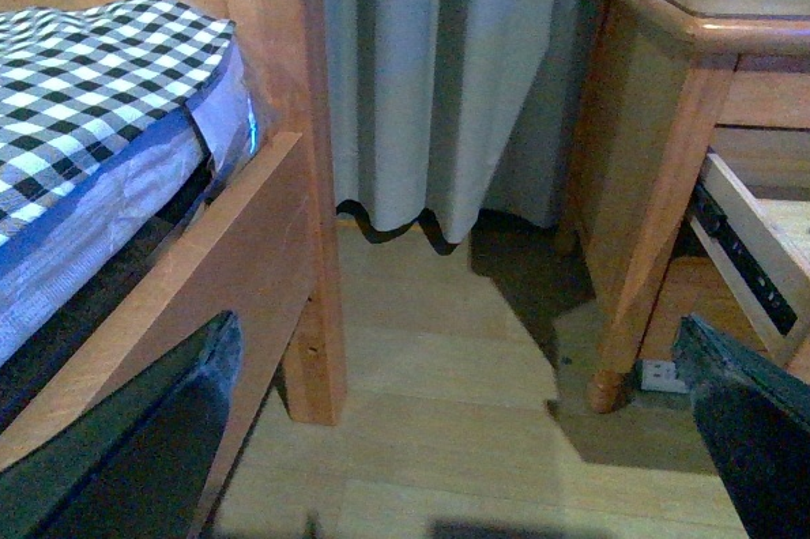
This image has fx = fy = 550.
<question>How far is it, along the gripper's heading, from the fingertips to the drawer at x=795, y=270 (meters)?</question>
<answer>It's 0.208 meters.</answer>
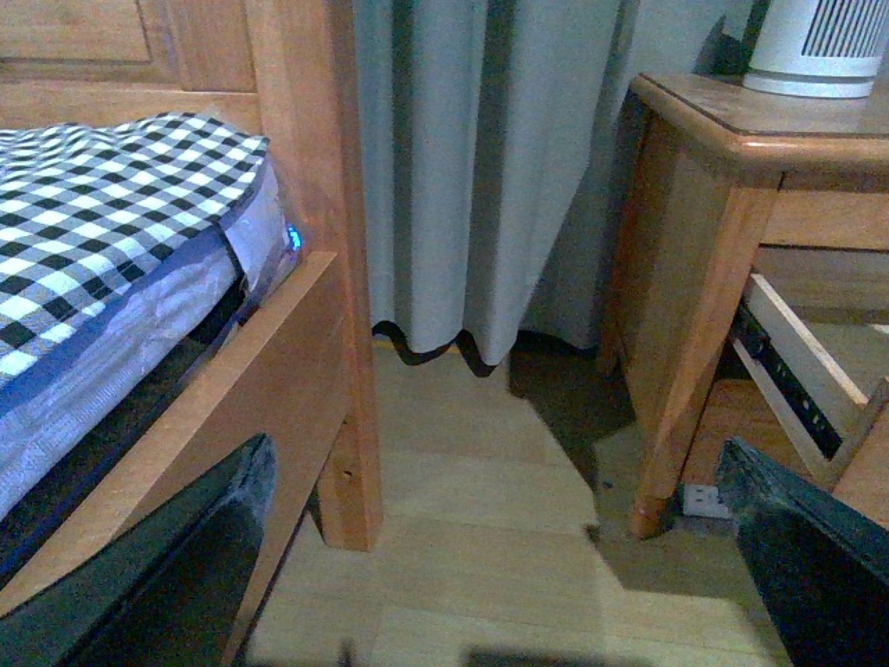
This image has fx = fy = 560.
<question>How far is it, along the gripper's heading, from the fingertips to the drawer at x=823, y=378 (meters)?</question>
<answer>It's 0.232 meters.</answer>
